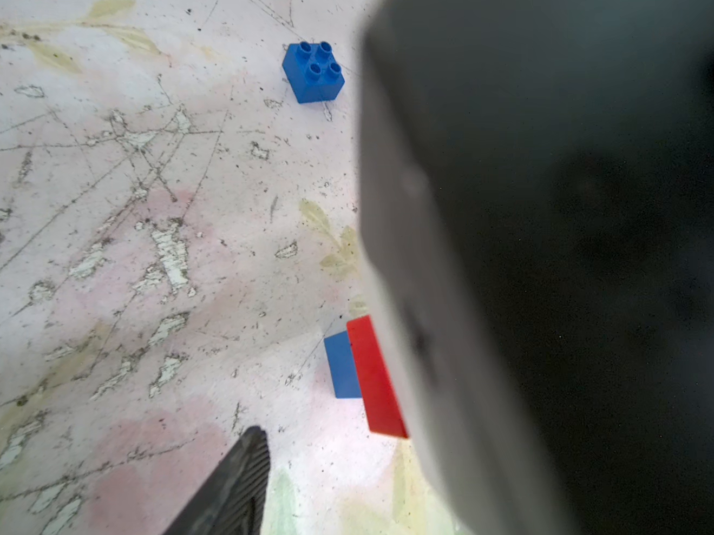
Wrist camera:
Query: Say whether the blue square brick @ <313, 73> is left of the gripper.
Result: Yes.
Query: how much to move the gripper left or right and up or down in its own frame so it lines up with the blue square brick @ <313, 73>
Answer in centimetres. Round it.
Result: left by 4 / up by 7
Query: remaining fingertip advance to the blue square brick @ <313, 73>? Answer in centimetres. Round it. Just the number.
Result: 20
